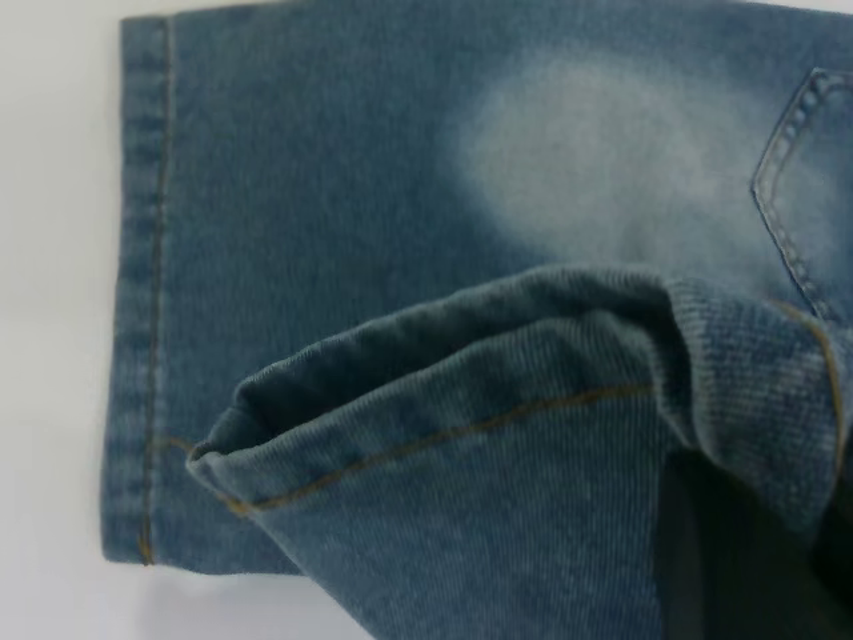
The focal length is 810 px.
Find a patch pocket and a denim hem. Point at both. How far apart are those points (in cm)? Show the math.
Patch pocket: at (804, 179), depth ≈ 32.3 cm
Denim hem: at (128, 474), depth ≈ 24.9 cm
Offset across the image ≈ 25.9 cm
Depth offset = 32.3 - 24.9 = 7.4 cm
Straight-line distance = sqrt(offset across the image^2 + depth offset^2) = sqrt(25.9^2 + 7.4^2) = 26.9 cm
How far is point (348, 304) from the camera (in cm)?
26.9
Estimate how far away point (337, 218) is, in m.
0.274
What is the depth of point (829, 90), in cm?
33.5
